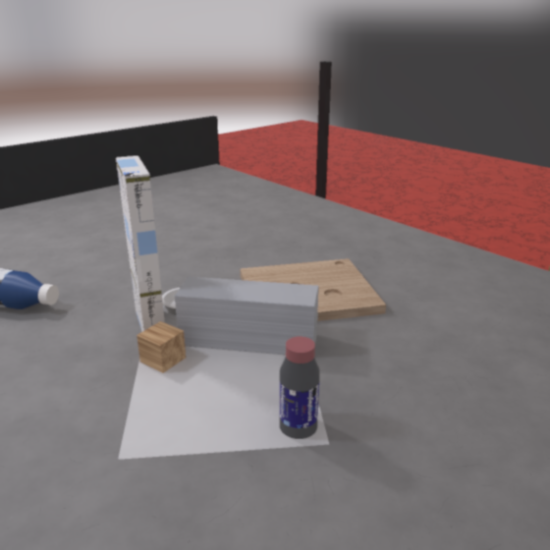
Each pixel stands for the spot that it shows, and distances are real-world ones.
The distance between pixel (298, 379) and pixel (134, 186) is 306 millimetres.
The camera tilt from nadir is 64°.
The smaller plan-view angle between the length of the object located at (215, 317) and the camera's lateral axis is 9°.
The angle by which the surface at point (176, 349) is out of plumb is 0°.
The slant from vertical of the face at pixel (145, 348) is 0°.
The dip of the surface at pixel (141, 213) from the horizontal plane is 90°.
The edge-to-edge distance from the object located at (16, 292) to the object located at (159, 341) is 201 millimetres.
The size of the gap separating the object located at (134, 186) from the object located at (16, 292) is 119 millimetres.
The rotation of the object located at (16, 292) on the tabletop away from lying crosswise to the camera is 16°.
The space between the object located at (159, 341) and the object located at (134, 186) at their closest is 19 millimetres.
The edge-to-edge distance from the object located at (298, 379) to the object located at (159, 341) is 171 millimetres.
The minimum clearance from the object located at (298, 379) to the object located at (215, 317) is 111 millimetres.
